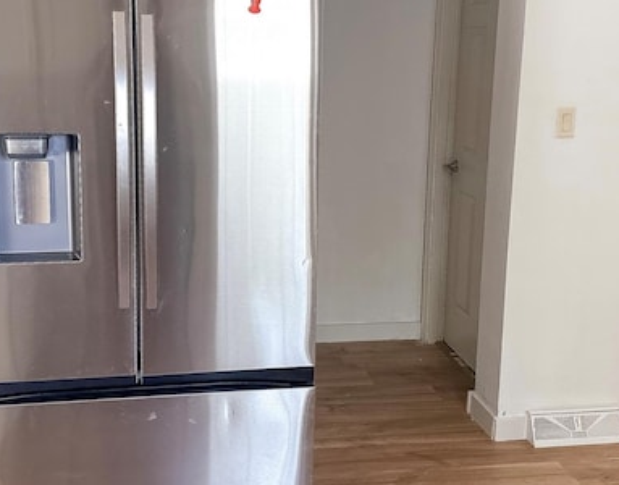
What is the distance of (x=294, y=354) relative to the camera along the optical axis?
6.43 ft

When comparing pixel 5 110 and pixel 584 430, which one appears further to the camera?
pixel 584 430

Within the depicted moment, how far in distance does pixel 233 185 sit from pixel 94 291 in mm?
429

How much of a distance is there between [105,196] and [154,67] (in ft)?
1.08

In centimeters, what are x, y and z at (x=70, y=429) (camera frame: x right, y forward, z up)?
(-60, 186, -47)

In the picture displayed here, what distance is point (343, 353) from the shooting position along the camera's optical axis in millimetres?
3989

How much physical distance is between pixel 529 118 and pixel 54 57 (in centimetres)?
188

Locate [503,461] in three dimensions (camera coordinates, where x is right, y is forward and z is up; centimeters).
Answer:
(75, 299, -85)

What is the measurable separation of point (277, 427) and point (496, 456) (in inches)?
54.0

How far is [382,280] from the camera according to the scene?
410cm

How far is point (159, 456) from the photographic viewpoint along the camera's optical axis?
1921 mm

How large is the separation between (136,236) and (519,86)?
5.60ft

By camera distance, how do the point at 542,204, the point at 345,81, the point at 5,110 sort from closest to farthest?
the point at 5,110, the point at 542,204, the point at 345,81

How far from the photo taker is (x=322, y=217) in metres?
3.96

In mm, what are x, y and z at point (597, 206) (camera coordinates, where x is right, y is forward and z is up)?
(1139, 3011, 148)

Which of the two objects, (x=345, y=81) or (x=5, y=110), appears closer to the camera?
(x=5, y=110)

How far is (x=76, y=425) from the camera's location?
1.86 m

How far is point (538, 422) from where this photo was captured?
313 centimetres

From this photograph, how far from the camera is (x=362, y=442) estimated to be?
122 inches

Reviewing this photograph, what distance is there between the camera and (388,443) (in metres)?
3.09

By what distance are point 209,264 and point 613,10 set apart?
1.96 metres

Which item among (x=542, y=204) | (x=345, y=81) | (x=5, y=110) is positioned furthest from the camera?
(x=345, y=81)

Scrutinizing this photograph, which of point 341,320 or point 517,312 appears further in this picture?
point 341,320
